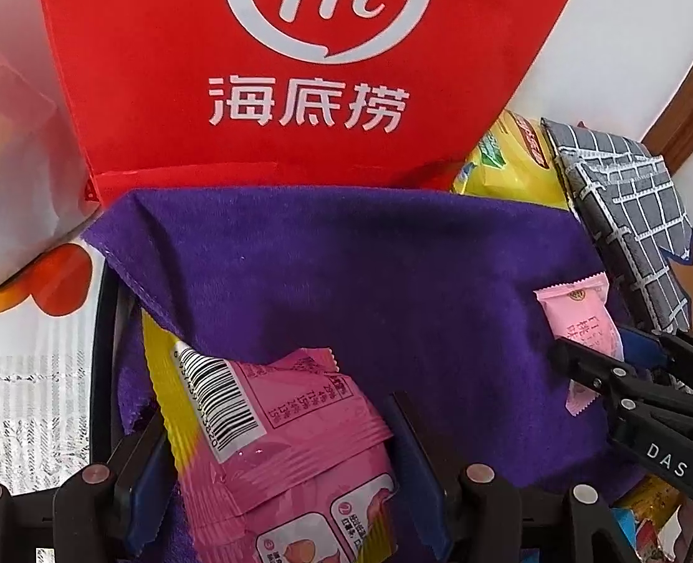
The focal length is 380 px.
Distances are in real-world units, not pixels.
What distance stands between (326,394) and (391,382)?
3.90 inches

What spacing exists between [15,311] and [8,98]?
120 mm

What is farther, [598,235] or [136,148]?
[598,235]

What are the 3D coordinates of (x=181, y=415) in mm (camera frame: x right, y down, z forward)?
(-43, 35, 90)

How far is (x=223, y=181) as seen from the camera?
0.630 ft

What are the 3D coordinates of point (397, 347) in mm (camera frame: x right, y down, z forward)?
(28, 36, 207)

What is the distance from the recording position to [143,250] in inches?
6.64

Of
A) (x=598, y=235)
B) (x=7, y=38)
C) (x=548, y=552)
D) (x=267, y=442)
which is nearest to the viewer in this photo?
(x=548, y=552)

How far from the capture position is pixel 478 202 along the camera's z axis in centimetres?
24.4

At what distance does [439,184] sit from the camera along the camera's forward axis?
23.8 cm

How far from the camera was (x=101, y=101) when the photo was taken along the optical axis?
129 mm

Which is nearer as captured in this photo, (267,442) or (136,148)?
(267,442)

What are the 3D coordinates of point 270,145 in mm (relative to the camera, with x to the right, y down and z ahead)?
(-36, -69, 182)

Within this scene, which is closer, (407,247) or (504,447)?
(504,447)

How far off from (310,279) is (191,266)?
0.216 ft

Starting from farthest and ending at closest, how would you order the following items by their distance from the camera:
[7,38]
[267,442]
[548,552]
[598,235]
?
[598,235] > [7,38] > [267,442] > [548,552]

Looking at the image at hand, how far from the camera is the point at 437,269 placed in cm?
23.9

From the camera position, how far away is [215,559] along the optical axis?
2.80 inches

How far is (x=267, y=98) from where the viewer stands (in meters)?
0.158

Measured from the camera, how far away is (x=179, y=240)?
0.633 feet

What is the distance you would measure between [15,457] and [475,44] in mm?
298

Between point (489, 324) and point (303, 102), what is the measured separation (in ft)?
0.550

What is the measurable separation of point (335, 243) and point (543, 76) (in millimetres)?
294
